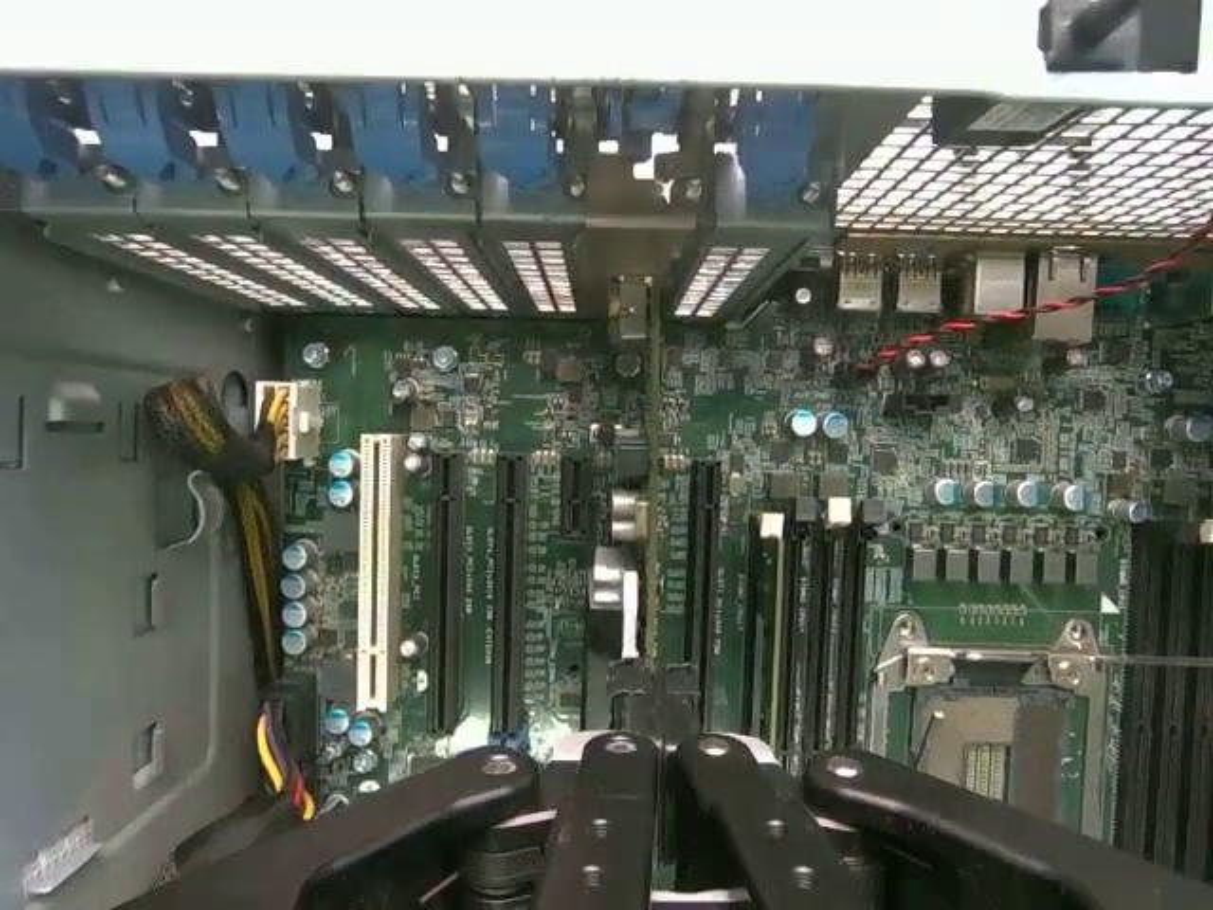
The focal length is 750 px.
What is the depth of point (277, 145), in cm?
11.7
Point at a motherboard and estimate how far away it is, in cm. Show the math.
Pixel: (848, 535)
Endpoints: (285, 558), (1132, 558)
Span in the image = 1132 − 285 = 847 px
Physical span ≈ 27.2 cm
Distance from the camera = focal length × physical span / span in the image = 750 × 27.2 / 847 = 24.1 cm
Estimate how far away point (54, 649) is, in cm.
15.3
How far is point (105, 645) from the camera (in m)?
0.17
